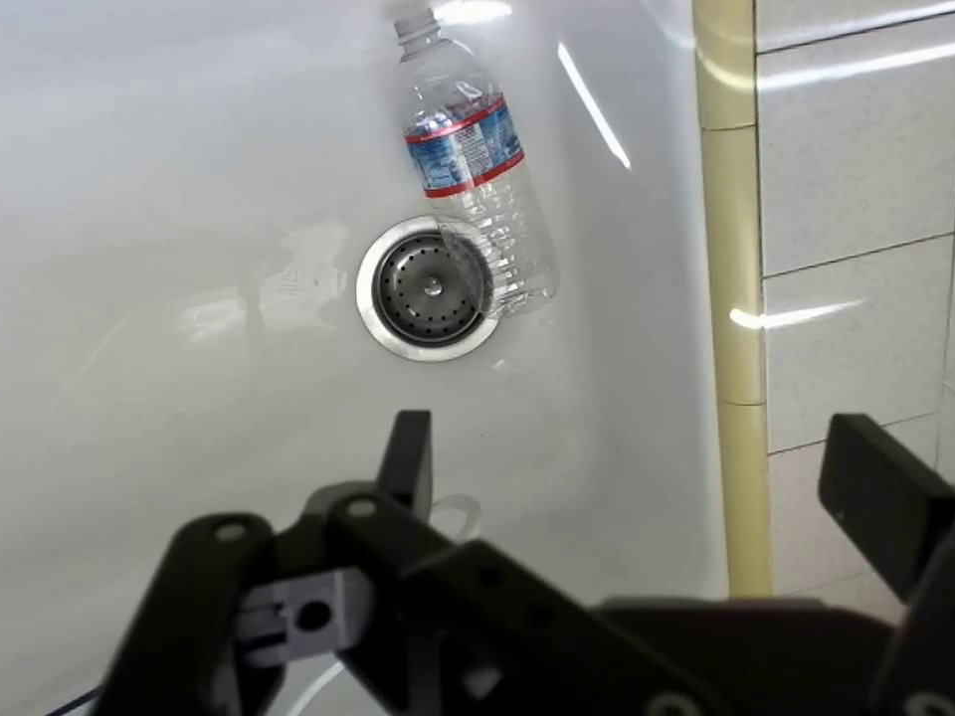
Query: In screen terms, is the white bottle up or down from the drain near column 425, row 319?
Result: up
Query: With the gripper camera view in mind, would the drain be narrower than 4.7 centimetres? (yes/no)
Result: No.
